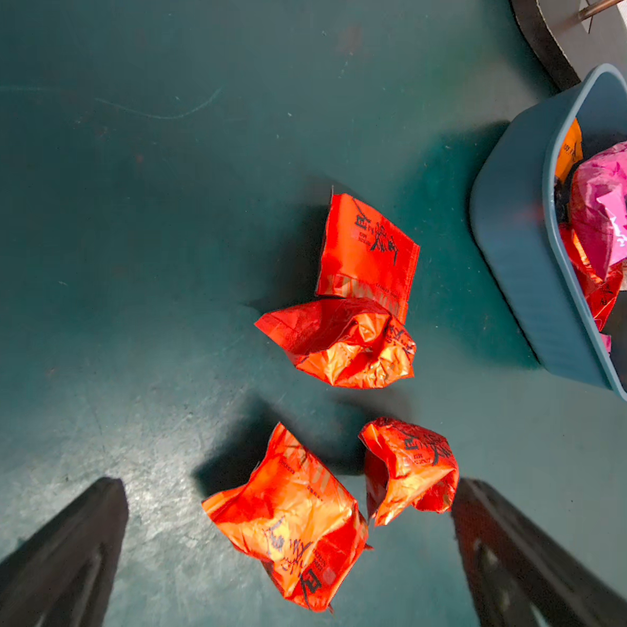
Would the pink bag located at (621,173) be cut away before the middle if you cropped the photo bit by bit from its right side?
yes
Pushed sideways the long way to the frame's border, which border does the pink bag located at (621,173) hit, right or left?
left
